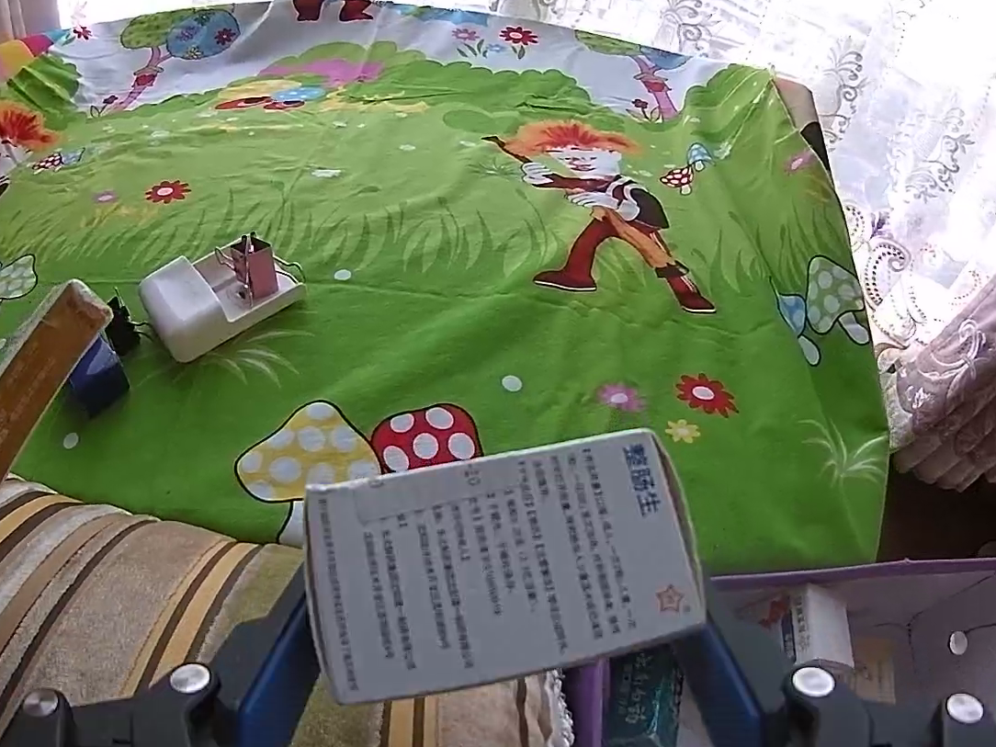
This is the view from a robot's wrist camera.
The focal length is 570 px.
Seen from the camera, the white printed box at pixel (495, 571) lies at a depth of 9.3 centimetres.
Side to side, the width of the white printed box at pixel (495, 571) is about 3.9 centimetres.
